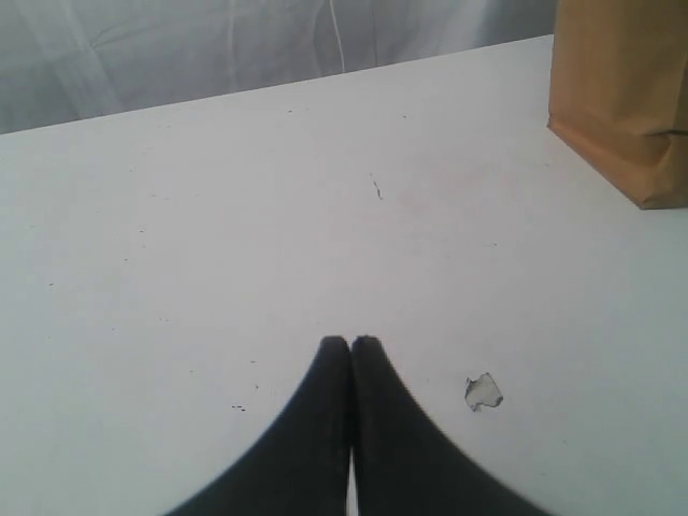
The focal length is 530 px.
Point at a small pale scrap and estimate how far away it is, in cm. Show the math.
Position in the image: (481, 391)
Edge pixels: (464, 398), (497, 387)
Apparent size = sqrt((497 - 464)**2 + (398 - 387)**2) = 35 px
Physical size ~ 1.9 cm
Depth = focal length * physical size / apparent size = 530 * 1.9 / 35 = 28.8 cm
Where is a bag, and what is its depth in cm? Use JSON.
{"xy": [619, 63], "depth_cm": 36.0}
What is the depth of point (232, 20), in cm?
70.6
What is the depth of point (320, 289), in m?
0.372
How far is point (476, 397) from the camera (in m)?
0.294
